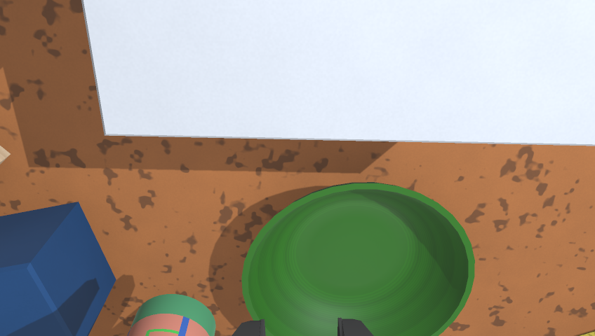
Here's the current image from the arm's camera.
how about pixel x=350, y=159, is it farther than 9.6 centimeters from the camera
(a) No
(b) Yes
(b) Yes
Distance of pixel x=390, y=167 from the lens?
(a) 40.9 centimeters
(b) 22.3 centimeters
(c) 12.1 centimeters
(b) 22.3 centimeters
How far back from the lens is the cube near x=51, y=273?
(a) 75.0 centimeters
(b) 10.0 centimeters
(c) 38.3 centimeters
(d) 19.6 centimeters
(d) 19.6 centimeters
